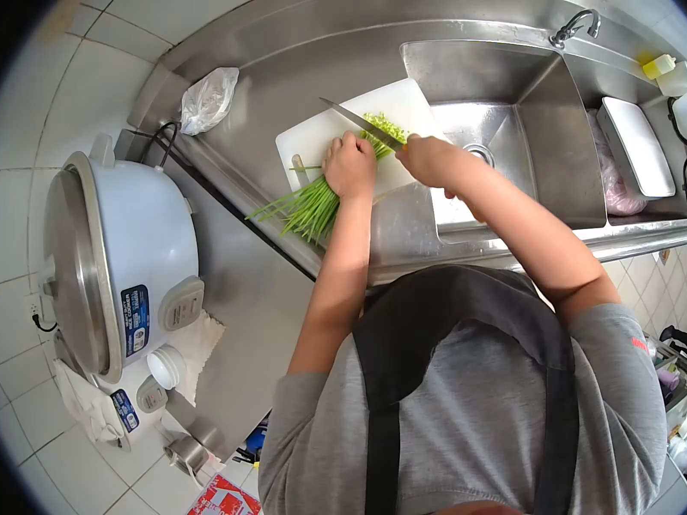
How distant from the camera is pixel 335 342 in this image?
31.0cm

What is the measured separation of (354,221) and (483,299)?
237 millimetres

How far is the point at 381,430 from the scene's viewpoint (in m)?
0.18

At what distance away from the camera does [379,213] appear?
19.96 inches

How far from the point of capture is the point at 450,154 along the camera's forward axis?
25.5 centimetres

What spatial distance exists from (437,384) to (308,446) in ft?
0.41

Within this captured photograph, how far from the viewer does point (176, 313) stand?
1.292ft

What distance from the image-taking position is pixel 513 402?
14.2 cm

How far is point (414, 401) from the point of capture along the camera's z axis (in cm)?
18.6

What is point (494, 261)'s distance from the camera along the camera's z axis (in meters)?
0.41

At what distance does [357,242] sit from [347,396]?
9.12 inches

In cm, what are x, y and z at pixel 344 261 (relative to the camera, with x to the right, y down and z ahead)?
(0.1, 0.6, 37.8)

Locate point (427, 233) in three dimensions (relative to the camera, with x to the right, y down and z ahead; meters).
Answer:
(0.150, -0.043, 0.454)

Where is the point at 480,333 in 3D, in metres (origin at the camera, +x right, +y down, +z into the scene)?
(0.126, 0.071, 0.213)

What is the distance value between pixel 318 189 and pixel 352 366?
12.57 inches

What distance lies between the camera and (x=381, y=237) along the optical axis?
0.53 m

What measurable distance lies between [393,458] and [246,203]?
0.46 metres

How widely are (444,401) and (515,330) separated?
0.268 ft
